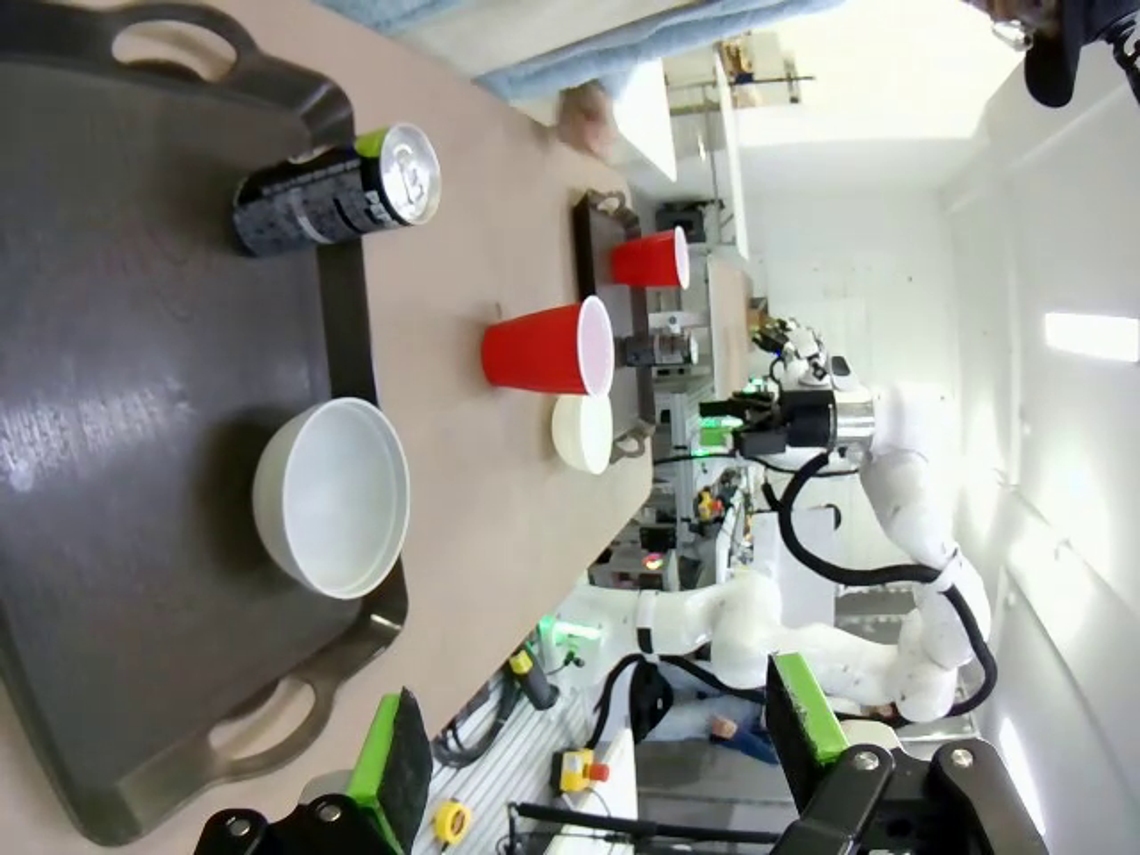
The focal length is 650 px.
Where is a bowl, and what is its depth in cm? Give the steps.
Position in the image: (330, 481)
Endpoints: (331, 401), (331, 595)
Span in pixels = 595 - 401 = 194 px
True span ≈ 10.9 cm
Distance = focal length * true span / span in pixels = 650 * 10.9 / 194 = 36.5 cm
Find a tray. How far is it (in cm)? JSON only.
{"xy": [161, 351], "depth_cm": 29.2}
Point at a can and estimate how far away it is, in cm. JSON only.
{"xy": [333, 195], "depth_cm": 29.9}
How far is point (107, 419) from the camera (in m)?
0.261
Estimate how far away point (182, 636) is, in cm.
30.1
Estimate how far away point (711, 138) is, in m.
4.162
